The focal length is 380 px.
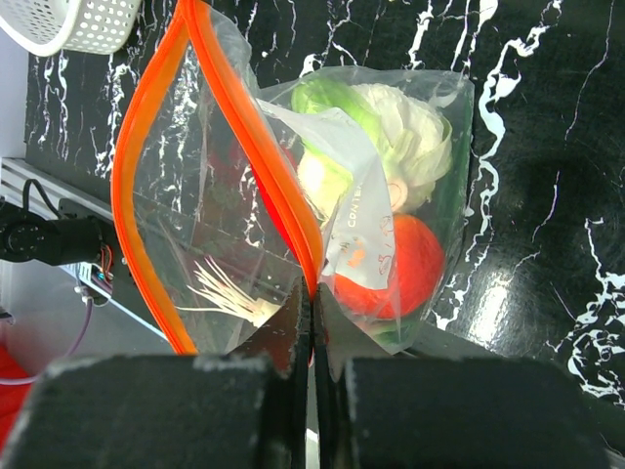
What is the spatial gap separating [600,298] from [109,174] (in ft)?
1.89

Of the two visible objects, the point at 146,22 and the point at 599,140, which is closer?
the point at 599,140

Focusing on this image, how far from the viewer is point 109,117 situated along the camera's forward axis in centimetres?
52.5

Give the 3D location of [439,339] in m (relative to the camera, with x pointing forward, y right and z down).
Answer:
(0.332, 0.108, 0.088)

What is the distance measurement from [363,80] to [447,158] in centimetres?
10.2

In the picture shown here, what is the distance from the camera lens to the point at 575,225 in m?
0.27

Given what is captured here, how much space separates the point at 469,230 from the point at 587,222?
0.08 meters

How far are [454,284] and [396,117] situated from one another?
0.15 m

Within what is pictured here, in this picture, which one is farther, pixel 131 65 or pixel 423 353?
pixel 131 65

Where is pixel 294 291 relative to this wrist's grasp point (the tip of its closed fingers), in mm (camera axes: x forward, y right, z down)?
(-19, -6, -1)

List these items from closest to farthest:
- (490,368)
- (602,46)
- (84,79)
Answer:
(490,368), (602,46), (84,79)

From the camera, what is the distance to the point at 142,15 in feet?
1.55

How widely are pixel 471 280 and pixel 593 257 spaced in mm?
85

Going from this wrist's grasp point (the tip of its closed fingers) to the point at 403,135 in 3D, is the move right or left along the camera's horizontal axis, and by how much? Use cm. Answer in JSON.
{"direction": "right", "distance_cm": 6.2}

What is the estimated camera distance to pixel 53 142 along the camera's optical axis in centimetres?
60.2

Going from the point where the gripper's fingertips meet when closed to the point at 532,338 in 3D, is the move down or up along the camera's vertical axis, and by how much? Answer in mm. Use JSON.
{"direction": "down", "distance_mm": 58}

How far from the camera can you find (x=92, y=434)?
30mm

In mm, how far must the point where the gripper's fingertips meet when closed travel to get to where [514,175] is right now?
218

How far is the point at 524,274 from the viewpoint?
0.29 m

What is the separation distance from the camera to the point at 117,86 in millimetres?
510

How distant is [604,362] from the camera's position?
0.895 feet

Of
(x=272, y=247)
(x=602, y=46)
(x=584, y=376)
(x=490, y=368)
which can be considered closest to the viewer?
(x=490, y=368)

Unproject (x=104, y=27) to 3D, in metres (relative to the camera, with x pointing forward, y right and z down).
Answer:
(0.436, -0.244, -0.243)

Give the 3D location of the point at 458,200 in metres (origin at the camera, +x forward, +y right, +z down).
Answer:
(0.308, 0.115, -0.031)

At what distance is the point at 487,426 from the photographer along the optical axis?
31mm

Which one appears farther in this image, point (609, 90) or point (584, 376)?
point (584, 376)

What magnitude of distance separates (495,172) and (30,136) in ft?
2.35
